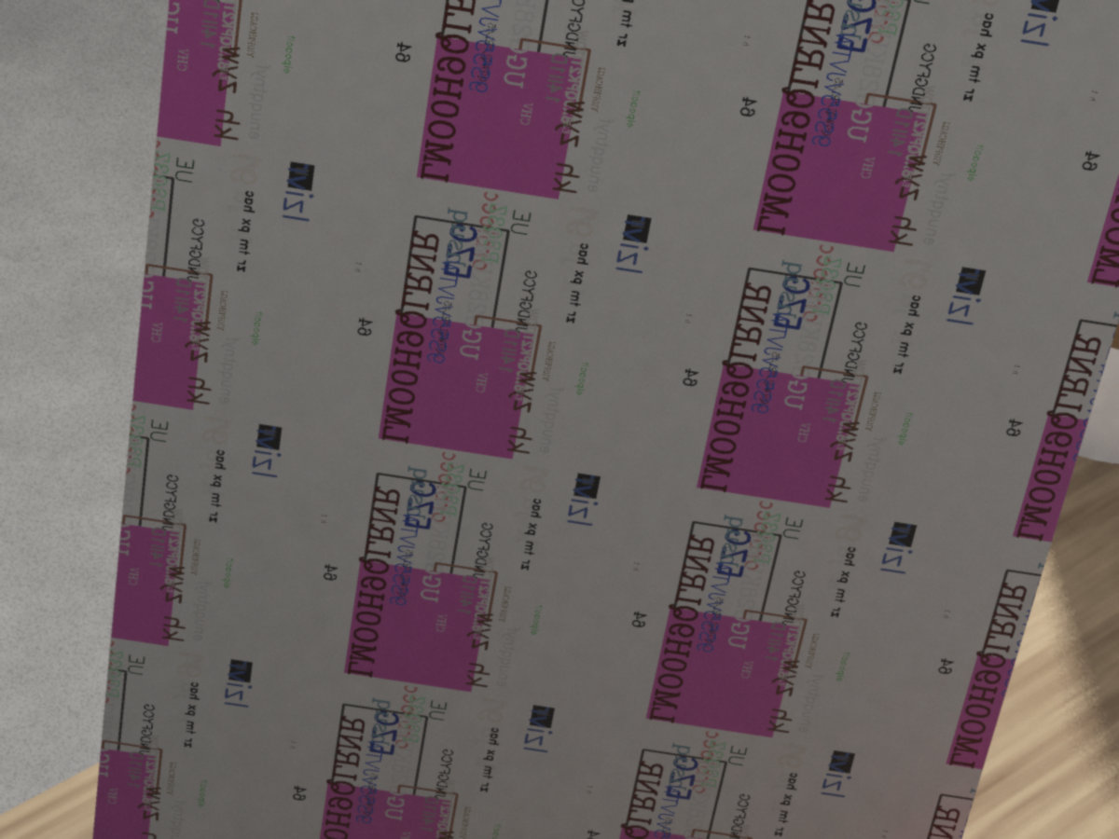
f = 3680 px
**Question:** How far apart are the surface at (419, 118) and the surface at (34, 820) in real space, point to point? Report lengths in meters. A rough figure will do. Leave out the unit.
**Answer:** 0.27

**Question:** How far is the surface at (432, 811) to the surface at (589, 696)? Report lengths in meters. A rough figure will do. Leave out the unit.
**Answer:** 0.05

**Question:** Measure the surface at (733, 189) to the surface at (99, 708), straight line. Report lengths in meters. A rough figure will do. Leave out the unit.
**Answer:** 1.34

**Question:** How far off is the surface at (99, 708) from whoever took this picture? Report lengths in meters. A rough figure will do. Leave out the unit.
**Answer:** 2.00

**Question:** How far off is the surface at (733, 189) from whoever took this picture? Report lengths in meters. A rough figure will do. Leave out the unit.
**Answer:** 0.70

